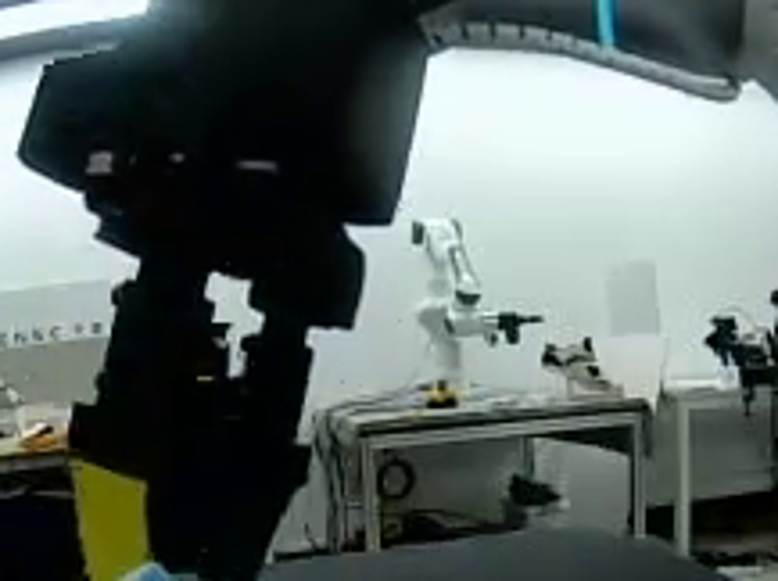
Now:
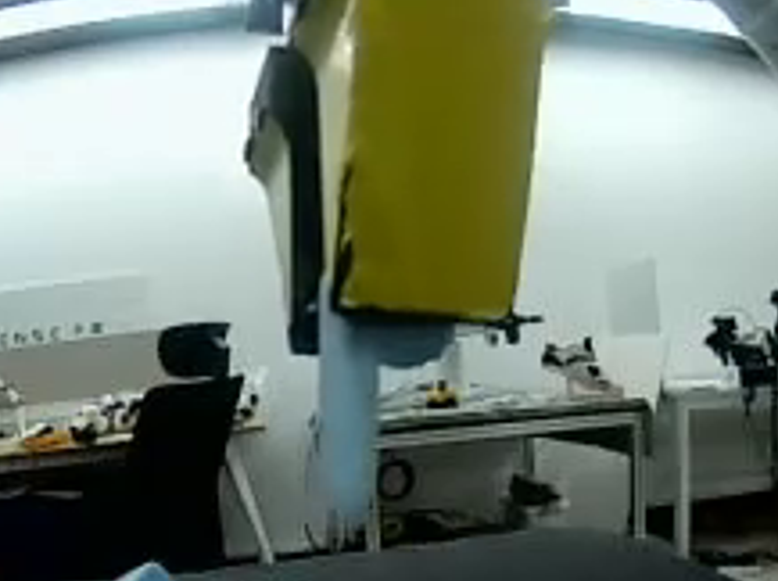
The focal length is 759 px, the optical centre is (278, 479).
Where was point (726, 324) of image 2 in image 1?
[725, 324]
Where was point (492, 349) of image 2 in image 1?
[492, 349]
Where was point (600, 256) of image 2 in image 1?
[599, 257]
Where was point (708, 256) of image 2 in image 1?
[707, 257]
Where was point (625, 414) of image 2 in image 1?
[625, 414]
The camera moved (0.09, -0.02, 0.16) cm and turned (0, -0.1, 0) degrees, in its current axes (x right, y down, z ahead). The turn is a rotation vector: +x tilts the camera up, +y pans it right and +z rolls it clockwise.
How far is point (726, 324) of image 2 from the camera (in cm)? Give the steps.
Match in image 1: (725, 324)
Lens distortion: too large to triangulate
Depth ≈ 262.6 cm
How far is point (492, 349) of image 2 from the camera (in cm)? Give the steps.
Match in image 1: (492, 349)
Lens distortion: too large to triangulate
Depth ≈ 270.0 cm
